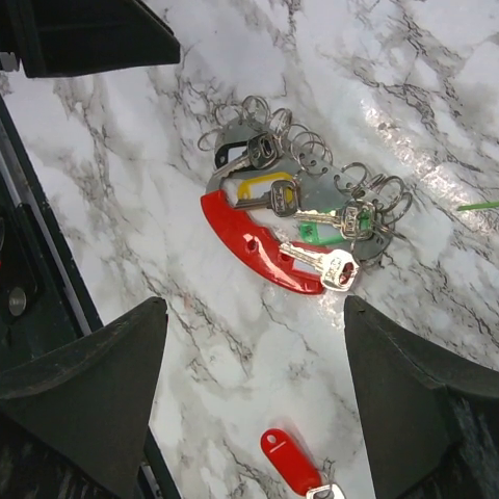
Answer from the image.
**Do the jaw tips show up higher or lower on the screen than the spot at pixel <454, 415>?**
Higher.

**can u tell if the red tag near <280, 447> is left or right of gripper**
Right.

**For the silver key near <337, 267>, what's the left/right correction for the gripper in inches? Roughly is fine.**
Right by 2 inches.

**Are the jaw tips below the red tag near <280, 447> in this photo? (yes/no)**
No.

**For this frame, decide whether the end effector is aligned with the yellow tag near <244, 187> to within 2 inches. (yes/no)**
No.

